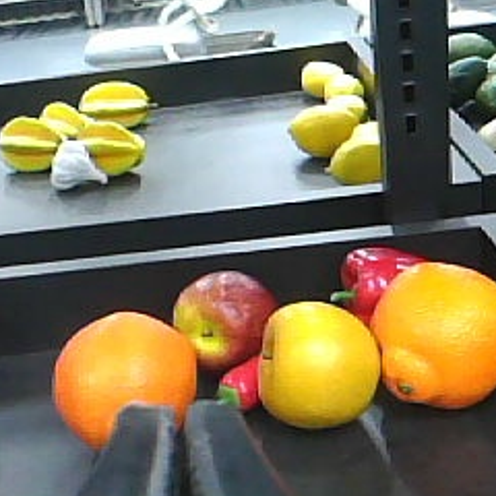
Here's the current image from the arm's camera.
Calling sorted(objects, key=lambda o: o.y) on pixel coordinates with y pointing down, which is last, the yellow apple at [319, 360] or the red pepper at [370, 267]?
the yellow apple
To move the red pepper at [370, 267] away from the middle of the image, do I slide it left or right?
right
